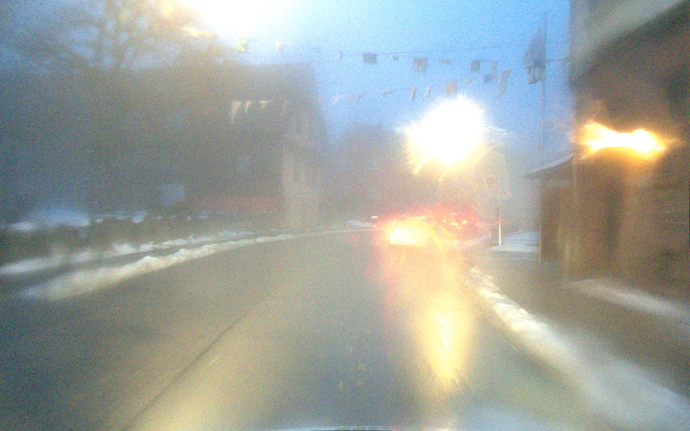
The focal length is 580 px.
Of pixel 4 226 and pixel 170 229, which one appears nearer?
pixel 4 226

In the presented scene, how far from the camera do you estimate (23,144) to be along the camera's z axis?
1597 centimetres

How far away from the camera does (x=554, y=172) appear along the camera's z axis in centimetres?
1575

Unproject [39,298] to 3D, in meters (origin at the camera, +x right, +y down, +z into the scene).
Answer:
(-4.75, 1.26, 8.85)

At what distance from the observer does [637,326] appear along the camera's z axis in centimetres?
774

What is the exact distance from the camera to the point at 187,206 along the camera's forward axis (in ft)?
73.3

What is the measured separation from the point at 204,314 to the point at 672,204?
320 inches

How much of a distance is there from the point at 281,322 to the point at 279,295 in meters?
2.20

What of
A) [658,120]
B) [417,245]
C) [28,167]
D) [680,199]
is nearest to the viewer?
[680,199]

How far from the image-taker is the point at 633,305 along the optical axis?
9.22m

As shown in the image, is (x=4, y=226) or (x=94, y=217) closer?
(x=4, y=226)

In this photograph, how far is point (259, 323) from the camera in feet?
25.2

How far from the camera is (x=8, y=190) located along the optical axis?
1618cm

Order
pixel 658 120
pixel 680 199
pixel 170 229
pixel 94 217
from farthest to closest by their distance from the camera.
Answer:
1. pixel 170 229
2. pixel 94 217
3. pixel 658 120
4. pixel 680 199

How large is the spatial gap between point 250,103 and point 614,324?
49.3ft

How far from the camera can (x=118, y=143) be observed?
23.3 meters

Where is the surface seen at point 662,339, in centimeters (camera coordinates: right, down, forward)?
(371, 144, 690)

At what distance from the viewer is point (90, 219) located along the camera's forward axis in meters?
15.2

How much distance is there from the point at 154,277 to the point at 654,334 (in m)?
8.72

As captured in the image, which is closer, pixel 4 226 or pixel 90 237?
pixel 4 226

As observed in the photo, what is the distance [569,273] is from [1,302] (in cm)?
1095

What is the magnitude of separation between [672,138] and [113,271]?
35.9 feet

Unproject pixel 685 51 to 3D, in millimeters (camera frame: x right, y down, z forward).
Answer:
(5669, -2582, 9814)
